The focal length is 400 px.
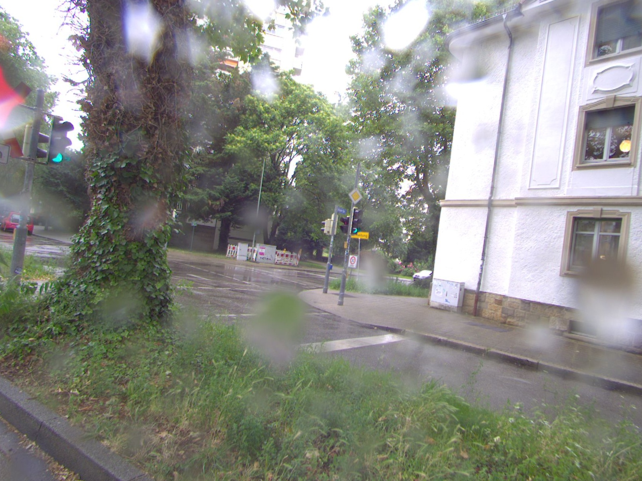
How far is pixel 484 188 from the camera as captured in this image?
13543 mm

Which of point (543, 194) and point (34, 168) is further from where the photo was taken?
point (543, 194)

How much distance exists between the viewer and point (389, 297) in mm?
16419

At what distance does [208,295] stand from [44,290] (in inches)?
151

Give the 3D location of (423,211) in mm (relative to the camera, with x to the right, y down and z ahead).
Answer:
(6449, -1779, 24442)

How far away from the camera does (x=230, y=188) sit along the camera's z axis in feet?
107

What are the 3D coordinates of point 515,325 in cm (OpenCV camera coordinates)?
(597, 251, 1172)

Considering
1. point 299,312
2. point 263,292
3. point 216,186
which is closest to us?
point 299,312

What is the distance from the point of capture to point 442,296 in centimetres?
1383

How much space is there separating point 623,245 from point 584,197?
1.61 meters

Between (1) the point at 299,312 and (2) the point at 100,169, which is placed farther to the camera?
(2) the point at 100,169

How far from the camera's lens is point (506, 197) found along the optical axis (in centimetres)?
1288

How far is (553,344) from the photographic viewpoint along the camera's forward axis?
9.42m

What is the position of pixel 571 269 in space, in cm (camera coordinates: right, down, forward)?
(725, 81, 1097)

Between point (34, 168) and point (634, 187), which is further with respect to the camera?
point (634, 187)

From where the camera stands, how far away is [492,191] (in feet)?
43.1

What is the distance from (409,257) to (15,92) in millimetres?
64517

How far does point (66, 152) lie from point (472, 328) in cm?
995

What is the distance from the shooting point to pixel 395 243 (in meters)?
65.3

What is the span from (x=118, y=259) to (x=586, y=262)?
39.2 feet

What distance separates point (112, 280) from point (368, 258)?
50.9 meters

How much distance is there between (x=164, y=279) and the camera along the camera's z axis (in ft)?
15.0

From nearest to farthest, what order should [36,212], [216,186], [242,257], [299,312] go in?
[36,212]
[299,312]
[242,257]
[216,186]
